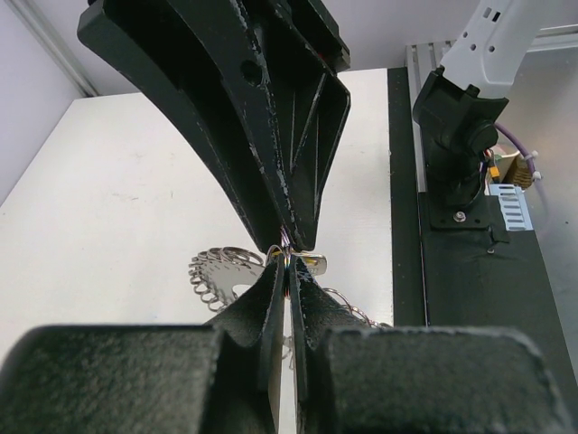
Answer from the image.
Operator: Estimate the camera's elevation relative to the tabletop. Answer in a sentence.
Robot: It's 409 mm up.
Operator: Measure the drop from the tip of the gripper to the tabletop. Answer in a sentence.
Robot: The drop is 278 mm.
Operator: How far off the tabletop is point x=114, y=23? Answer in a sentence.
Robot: It's 359 mm up.
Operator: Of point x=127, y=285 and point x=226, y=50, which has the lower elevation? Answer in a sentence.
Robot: Point x=127, y=285 is lower.
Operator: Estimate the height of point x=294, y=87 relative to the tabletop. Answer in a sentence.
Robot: It's 316 mm up.
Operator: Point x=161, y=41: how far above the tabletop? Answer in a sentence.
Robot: It's 349 mm up.
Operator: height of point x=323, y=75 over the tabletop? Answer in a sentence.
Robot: Its height is 313 mm.
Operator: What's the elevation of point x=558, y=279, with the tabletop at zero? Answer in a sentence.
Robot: Its height is 0 mm.
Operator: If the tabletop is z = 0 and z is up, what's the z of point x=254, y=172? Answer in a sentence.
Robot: It's 296 mm up.
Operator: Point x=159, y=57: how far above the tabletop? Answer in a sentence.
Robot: Its height is 344 mm.
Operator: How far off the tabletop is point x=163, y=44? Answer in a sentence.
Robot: It's 348 mm up.
